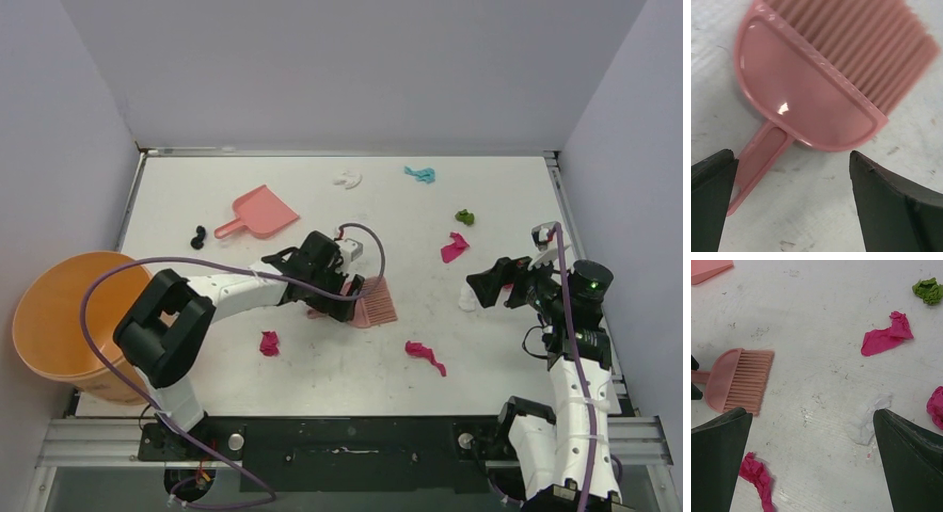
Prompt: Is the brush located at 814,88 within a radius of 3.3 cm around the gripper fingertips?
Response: No.

